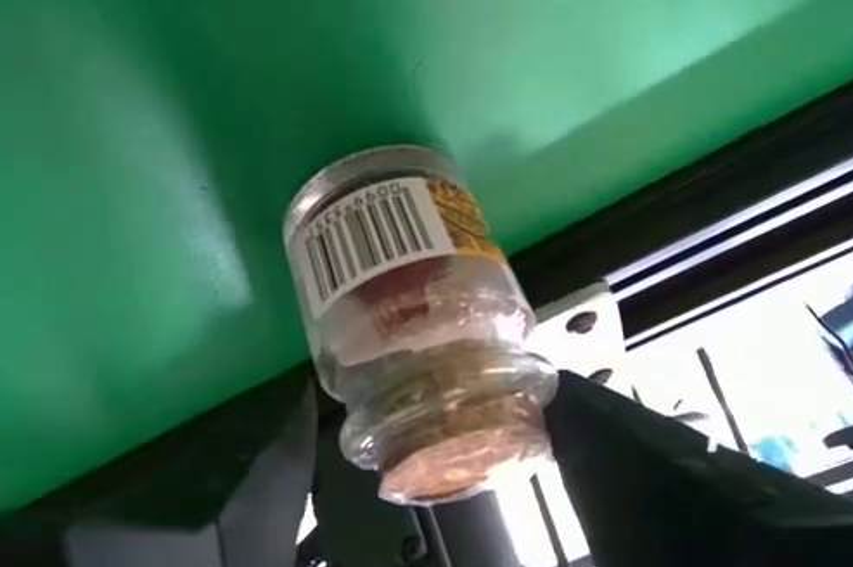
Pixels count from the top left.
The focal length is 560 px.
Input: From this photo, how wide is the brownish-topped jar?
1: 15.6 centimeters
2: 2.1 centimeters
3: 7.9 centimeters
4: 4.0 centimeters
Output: 4
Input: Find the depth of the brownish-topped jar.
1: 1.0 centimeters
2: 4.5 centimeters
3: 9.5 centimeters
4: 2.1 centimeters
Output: 3
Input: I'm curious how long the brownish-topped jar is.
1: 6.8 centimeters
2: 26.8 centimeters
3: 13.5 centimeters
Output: 1
